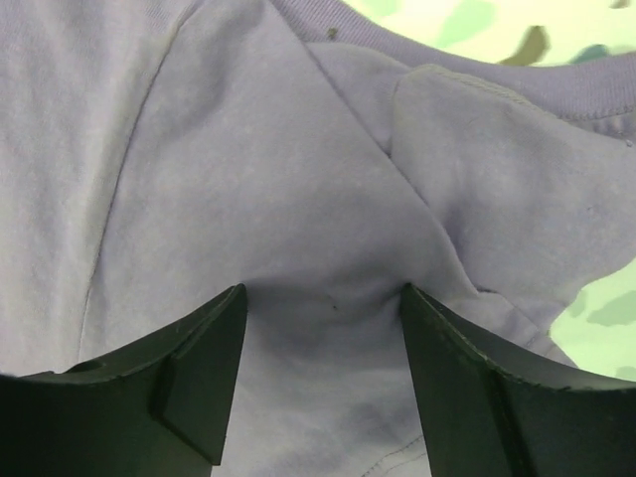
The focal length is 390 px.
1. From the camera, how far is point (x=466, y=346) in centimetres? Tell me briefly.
Point (x=466, y=346) sits about 8.6 cm away.
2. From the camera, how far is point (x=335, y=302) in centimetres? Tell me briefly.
Point (x=335, y=302) sits about 15.0 cm away.
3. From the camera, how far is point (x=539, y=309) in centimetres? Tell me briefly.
Point (x=539, y=309) sits about 14.9 cm away.
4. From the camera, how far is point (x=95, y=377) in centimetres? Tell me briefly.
Point (x=95, y=377) sits about 6.0 cm away.
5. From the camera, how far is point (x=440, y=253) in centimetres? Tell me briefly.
Point (x=440, y=253) sits about 14.0 cm away.
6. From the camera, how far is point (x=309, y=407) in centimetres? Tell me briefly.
Point (x=309, y=407) sits about 16.5 cm away.
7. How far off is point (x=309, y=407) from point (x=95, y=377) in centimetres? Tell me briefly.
Roughly 11.9 cm in a straight line.
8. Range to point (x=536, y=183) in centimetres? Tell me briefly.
I'd say 13.1 cm.
